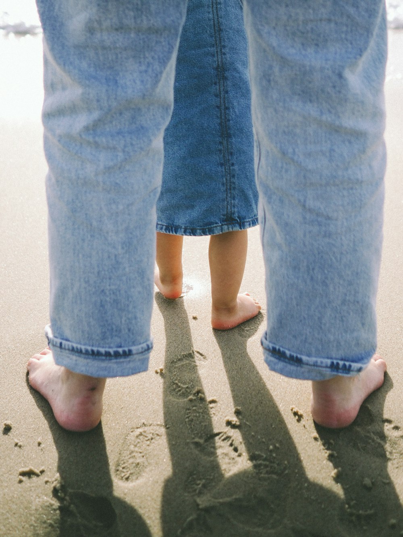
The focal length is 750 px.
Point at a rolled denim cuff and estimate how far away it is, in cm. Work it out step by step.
Location: (312, 363)
Edges: (264, 359), (364, 368)
Span in the image = sqrt((364 - 264)^2 + (368 - 359)^2) = 100 px
Physical span: about 19.0 cm
Depth = focal length * physical span / span in the image = 750 * 19.0 / 100 = 142.5 cm
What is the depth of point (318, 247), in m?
1.373
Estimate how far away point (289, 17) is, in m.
1.280
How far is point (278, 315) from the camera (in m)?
1.430
